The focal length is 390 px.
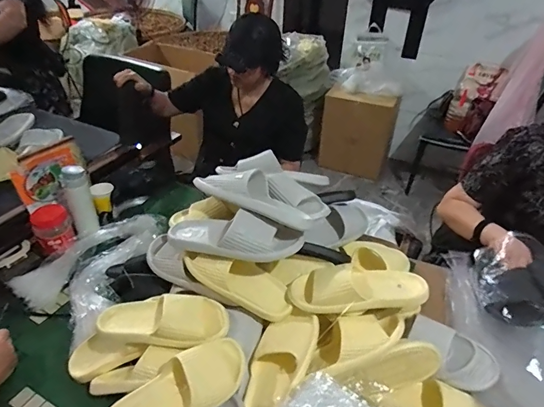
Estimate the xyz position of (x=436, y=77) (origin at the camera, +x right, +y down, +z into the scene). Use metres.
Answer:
(0.932, -0.714, 2.212)

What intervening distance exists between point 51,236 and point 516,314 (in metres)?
1.091

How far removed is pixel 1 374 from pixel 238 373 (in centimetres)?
47.8

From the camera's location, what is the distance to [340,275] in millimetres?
737

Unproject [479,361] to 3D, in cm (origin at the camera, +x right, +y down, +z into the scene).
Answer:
(39.5, 30.1, 74.2)

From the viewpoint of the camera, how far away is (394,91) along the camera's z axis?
2333 millimetres

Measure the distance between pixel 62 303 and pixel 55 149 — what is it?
1.420ft

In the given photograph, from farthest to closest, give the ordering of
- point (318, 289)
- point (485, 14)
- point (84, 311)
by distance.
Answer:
point (485, 14) → point (84, 311) → point (318, 289)

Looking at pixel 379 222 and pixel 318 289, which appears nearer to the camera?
pixel 318 289

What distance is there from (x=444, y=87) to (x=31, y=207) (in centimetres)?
209.2

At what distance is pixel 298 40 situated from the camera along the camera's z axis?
2357mm

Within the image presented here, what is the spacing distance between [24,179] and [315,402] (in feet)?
3.027

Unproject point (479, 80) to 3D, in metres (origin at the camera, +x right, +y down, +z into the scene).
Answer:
(1.097, -0.651, 2.068)

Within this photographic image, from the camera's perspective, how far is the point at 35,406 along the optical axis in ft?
2.387

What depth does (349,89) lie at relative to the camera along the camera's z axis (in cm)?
225.4

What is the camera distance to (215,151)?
4.775ft

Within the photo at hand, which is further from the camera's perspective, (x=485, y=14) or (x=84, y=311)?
(x=485, y=14)

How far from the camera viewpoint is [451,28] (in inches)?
81.47

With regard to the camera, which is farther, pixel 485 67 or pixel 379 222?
pixel 485 67

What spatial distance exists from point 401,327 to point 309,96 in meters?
1.906

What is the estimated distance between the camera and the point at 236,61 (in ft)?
4.030

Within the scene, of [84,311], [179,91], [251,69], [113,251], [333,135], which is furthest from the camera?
[333,135]

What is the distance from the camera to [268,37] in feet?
4.016
